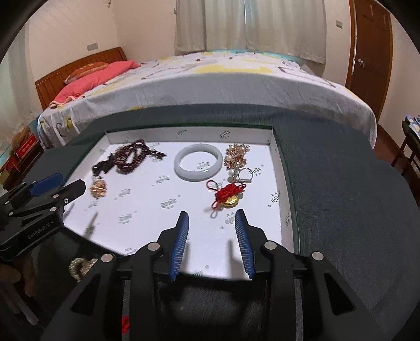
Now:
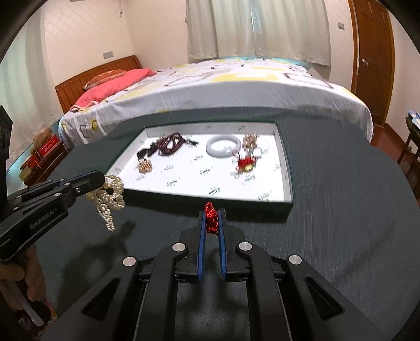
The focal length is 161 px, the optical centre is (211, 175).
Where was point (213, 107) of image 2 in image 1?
[193, 104]
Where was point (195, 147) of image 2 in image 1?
[161, 162]
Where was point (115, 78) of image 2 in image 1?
[96, 71]
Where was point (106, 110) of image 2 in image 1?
[80, 107]
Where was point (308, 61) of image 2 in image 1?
[302, 57]
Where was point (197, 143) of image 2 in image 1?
[164, 155]
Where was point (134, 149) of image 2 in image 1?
[91, 162]
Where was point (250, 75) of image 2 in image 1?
[239, 67]
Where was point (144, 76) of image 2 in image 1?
[127, 69]
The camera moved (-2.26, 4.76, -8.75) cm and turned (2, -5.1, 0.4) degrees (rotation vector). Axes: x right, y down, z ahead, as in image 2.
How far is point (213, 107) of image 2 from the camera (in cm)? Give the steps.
Match in image 1: (193, 104)
Lens distortion: too large to triangulate
Depth ≈ 52.3 cm
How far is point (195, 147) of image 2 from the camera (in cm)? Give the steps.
Match in image 1: (161, 162)
Lens distortion: small
With the camera's turn undone = (161, 162) rotated by (-2, 5.1, -0.4) degrees = (176, 168)
Disparity in y = 168 - 147 = 21 px
Pixels from centre = 168 - 175 = -7 px
Depth = (focal length · move down - pixels from centre · move ahead) / disparity = (161 · 4.76 - (-7) · (-8.75)) / 21 = (766.36 - 61.25) / 21 = 705.11 / 21 = 33.6 cm
